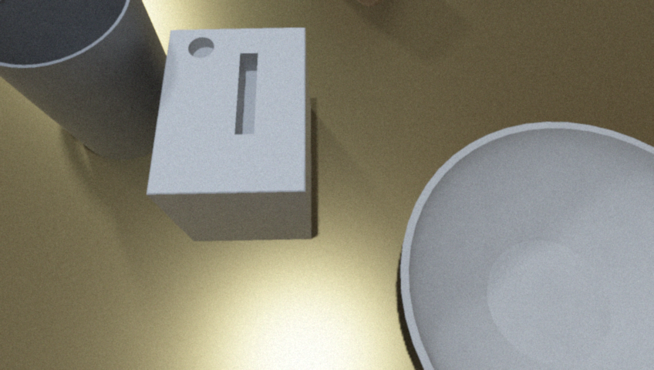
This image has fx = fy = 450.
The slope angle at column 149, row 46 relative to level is 88°.
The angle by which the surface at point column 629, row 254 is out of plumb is 59°.
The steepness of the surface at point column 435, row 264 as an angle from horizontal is 39°.
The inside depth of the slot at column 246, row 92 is 1.4 centimeters.
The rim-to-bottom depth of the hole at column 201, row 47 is 0.8 centimeters.
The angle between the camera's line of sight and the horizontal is 67°.
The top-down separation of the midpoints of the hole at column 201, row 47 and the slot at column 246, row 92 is 3.6 centimeters.
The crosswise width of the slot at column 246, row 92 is 0.9 centimeters.
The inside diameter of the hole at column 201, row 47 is 1.3 centimeters.
